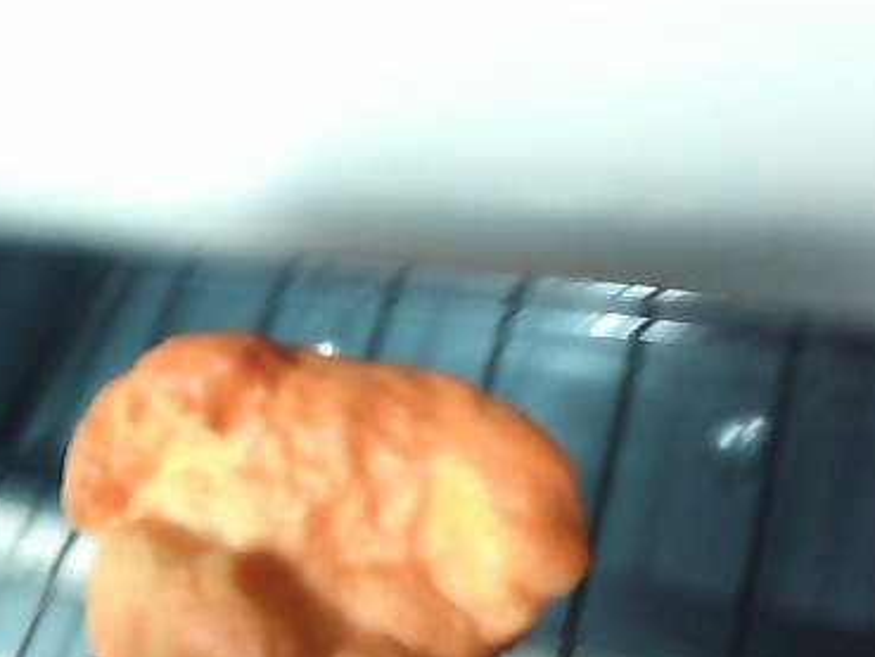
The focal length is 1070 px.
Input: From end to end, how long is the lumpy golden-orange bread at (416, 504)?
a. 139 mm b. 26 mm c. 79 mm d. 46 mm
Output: d
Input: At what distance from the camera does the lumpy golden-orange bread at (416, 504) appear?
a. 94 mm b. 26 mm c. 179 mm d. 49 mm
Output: a
